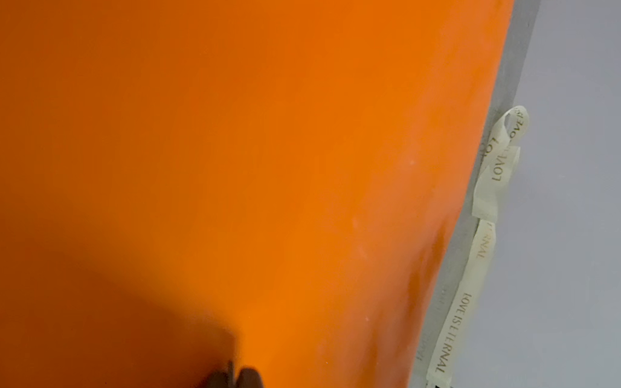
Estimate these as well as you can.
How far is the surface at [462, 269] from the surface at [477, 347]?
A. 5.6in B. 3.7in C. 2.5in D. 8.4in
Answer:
D. 8.4in
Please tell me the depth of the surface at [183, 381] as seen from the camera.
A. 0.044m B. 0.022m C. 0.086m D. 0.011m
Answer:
C. 0.086m
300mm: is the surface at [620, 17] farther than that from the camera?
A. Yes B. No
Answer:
A. Yes
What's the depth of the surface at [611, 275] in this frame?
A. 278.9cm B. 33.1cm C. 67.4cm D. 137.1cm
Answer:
C. 67.4cm
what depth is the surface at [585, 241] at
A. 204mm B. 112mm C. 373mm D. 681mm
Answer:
D. 681mm
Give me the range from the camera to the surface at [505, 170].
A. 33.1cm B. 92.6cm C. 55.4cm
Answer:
C. 55.4cm
